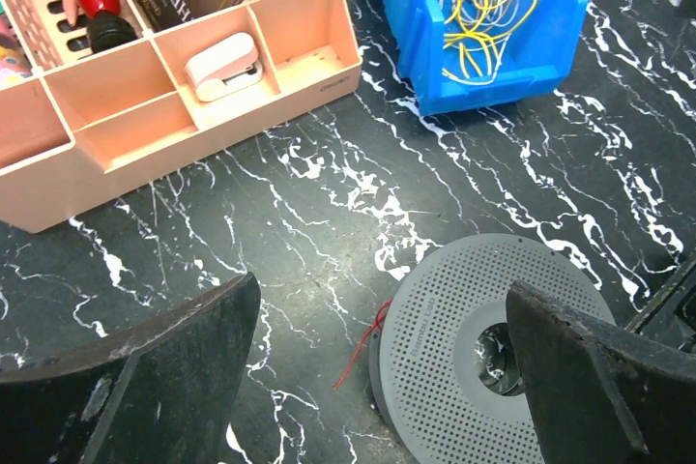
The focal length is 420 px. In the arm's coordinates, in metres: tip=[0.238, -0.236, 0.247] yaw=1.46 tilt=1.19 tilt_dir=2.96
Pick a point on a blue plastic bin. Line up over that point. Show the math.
Blue plastic bin: pixel (539, 48)
Going straight down, the gripper lands at: (335, 333)
Error right in the picture ≈ 0.195 m
Error up in the picture ≈ 0.283 m
Picture right, in the arm's axes = (cos(yaw), sin(yaw)) = (cos(1.46), sin(1.46)) = (0.111, 0.994)
Picture up, in the arm's axes = (-sin(yaw), cos(yaw)) = (-0.994, 0.111)
Move = error right × picture right + error up × picture up = 0.195 × (0.111, 0.994) + 0.283 × (-0.994, 0.111) = (-0.260, 0.225) m
New position = tip + move = (0.238, -0.236) + (-0.260, 0.225) = (-0.022, -0.011) m
Distance to move = √((-0.260)² + 0.225²) = 0.344 m
Lined up already (within 0.02 m)? 0.344 ≥ 0.02, so no
